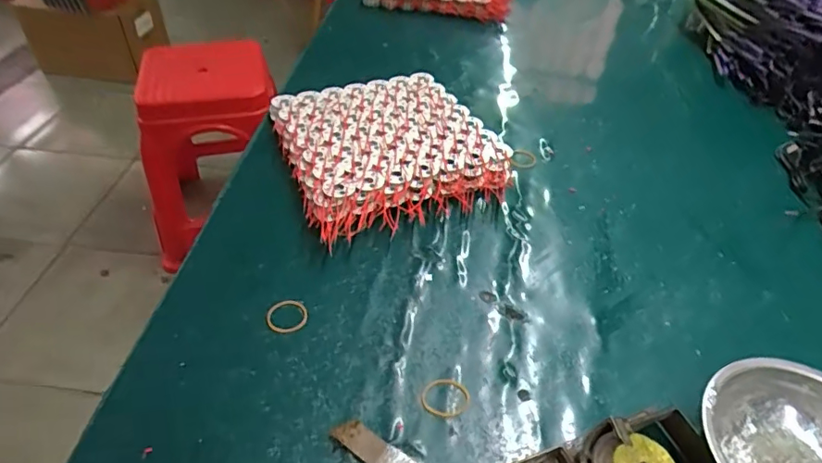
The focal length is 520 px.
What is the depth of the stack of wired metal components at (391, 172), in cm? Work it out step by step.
Opposite edges: (302, 204), (513, 149)
Actual size: about 24.8 cm
Size in the image = sqrt((513 - 302)^2 + (204 - 149)^2) = 218 px
Depth = focal length * actual size / size in the image = 520 * 24.8 / 218 = 59.2 cm
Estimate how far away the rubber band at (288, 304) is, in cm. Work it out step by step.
Opposite edges: (265, 317), (308, 316)
Actual size: about 3.6 cm
Size in the image = sqrt((308 - 265)^2 + (317 - 316)^2) = 43 px
Depth = focal length * actual size / size in the image = 520 * 3.6 / 43 = 43.5 cm
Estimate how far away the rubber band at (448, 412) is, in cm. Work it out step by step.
Opposite edges: (420, 398), (470, 398)
Actual size: about 3.7 cm
Size in the image = 470 - 420 = 50 px
Depth = focal length * actual size / size in the image = 520 * 3.7 / 50 = 38.5 cm
